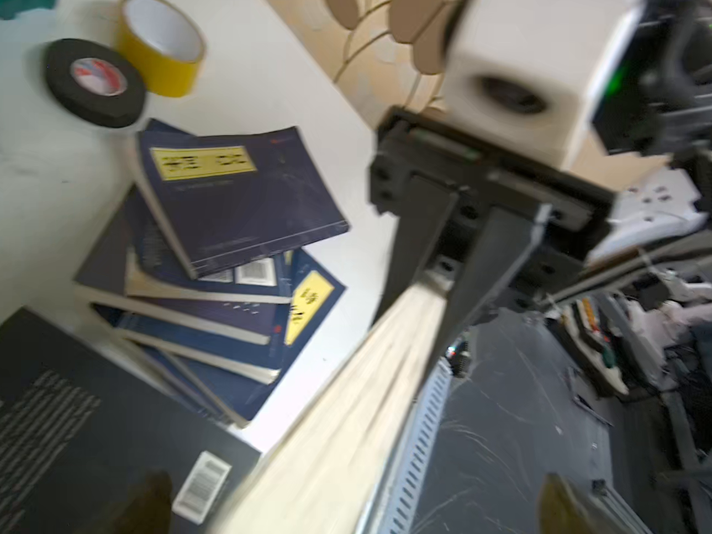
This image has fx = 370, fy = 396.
Camera view: the books at (227, 212) left or right of the gripper? Answer in a sentence. -> It's left for the books at (227, 212).
Looking at this photo, what's the depth of the books at (227, 212)? No need to be exact. Tell me briefly. -> Maybe 0.33 m.
